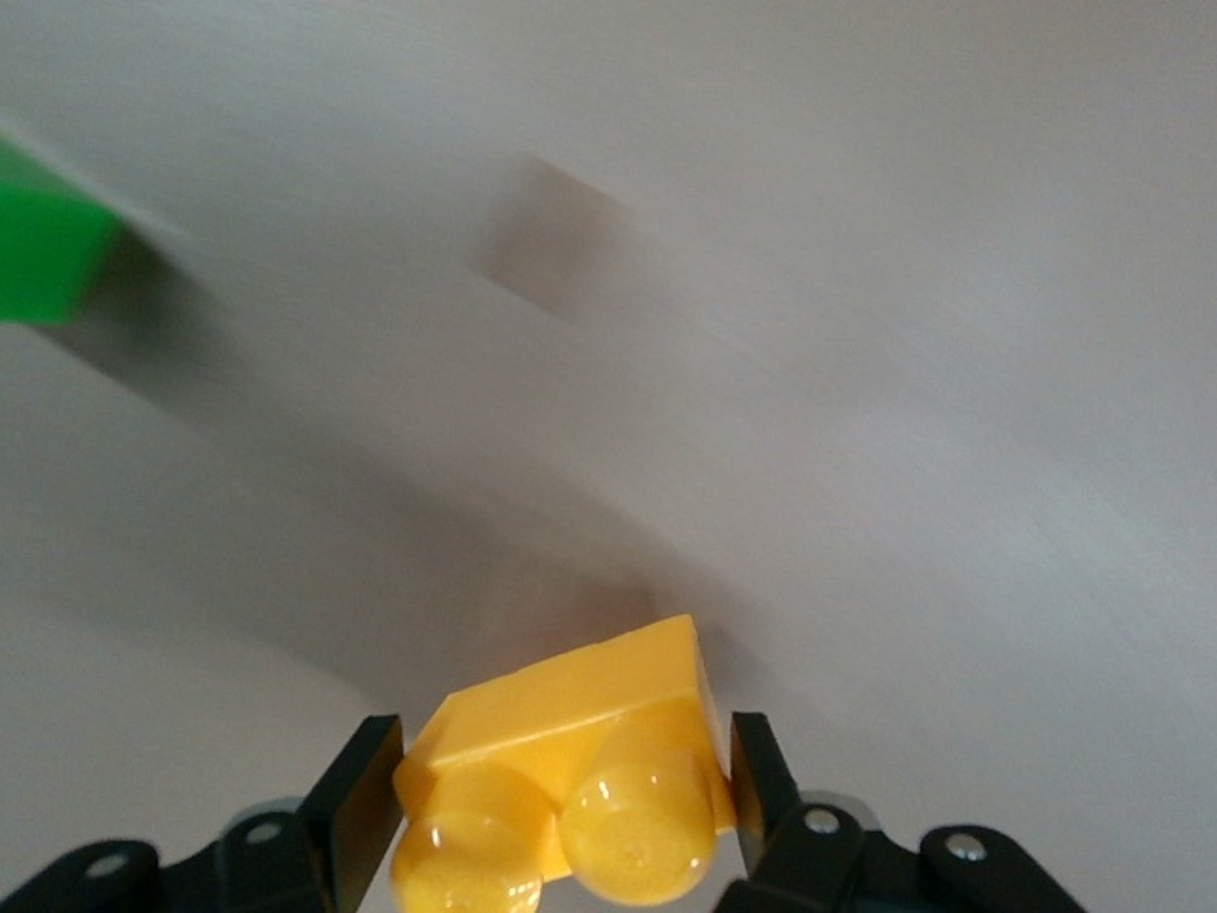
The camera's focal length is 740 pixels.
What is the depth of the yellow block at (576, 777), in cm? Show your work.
True size ~ 6.0 cm
Endpoints: (405, 811), (713, 751)
Apparent size = sqrt((713 - 405)**2 + (811 - 751)**2) = 314 px
Distance from the camera = focal length * true size / apparent size = 740 * 6.0 / 314 = 14.1 cm
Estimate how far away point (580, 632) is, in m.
0.193
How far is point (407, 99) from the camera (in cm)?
17.0
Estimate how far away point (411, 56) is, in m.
0.168
